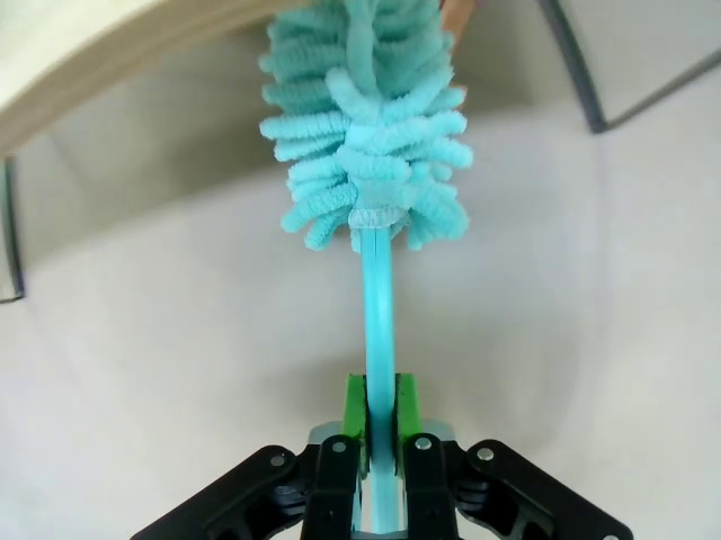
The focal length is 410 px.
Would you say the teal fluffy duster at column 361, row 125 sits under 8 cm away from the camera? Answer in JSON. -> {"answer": false}
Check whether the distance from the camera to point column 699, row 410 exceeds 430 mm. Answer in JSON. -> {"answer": false}
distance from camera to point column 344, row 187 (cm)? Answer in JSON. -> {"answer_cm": 12.6}
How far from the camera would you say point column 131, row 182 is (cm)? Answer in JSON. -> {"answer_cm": 21.4}
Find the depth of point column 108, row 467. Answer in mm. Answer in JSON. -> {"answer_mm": 234}
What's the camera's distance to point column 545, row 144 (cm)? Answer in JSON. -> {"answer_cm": 18.7}
